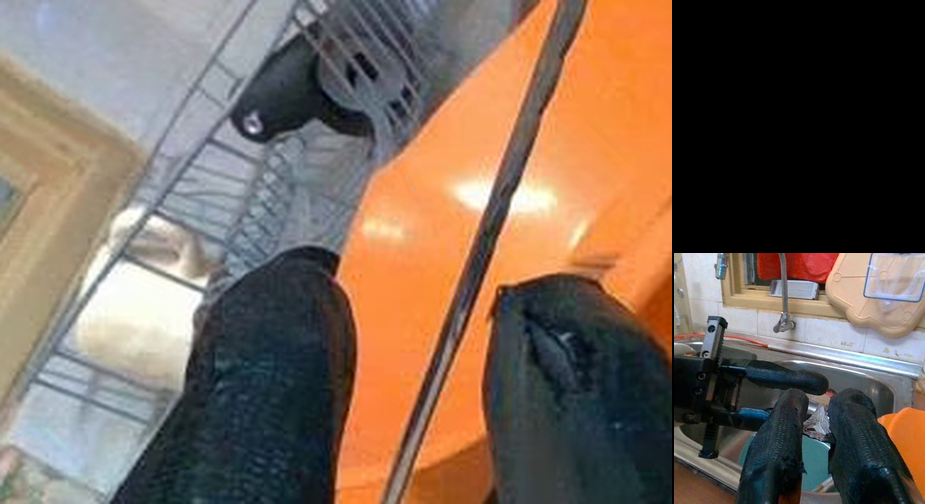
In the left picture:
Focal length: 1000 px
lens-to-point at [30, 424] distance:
60.9 cm.
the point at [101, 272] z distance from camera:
56.4 cm.
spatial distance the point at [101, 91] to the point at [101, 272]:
30.4 cm.
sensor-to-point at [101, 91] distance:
82.2 cm.
